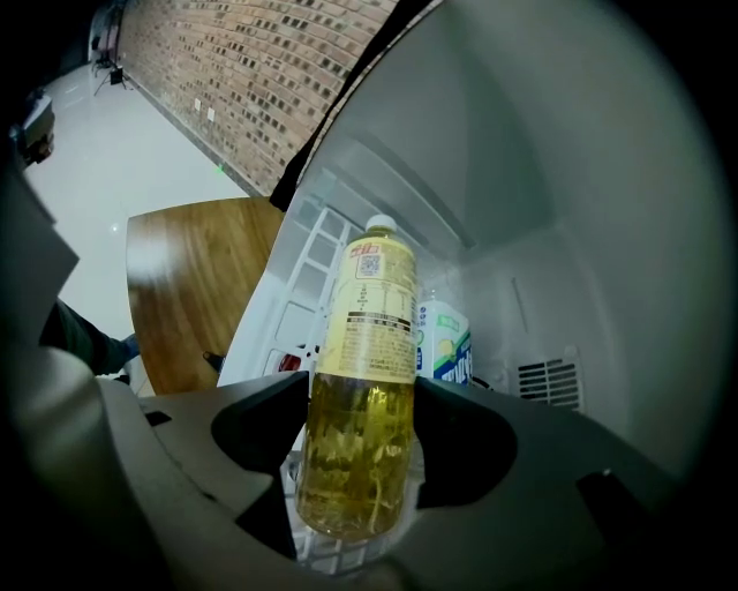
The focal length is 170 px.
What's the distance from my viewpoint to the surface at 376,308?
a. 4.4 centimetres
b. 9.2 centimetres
b.
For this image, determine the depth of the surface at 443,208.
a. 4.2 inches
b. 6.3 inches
b.
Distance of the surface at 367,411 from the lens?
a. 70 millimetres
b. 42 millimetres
a.
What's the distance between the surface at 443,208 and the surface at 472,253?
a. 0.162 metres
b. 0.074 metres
b.
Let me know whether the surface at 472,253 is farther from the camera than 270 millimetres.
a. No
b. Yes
a.
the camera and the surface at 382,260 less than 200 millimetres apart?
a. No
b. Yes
b.
